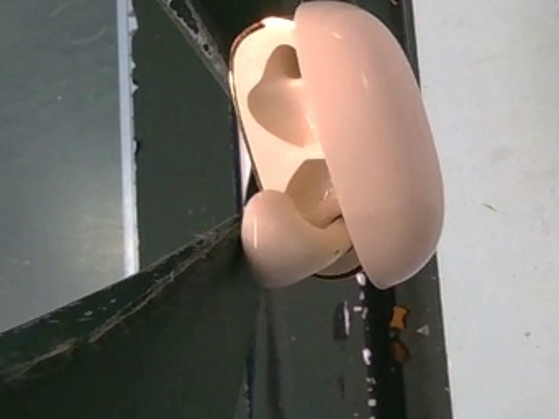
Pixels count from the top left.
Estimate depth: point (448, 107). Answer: Approx. 0.299 m
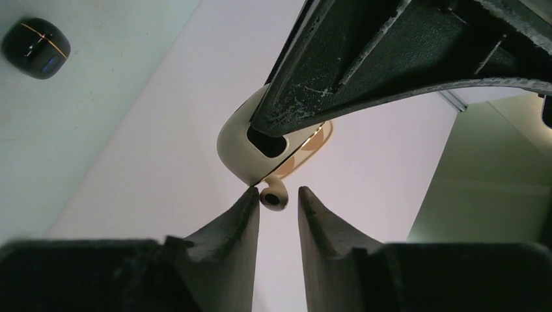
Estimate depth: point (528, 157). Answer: Approx. 1.390 m
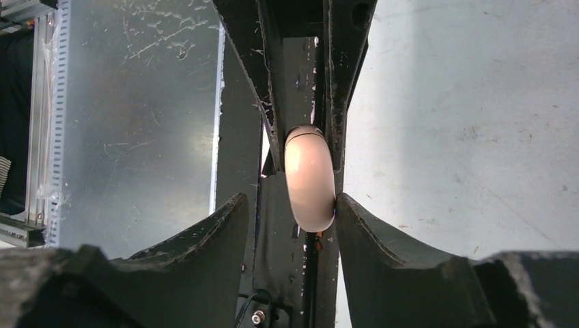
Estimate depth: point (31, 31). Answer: Approx. 0.569 m
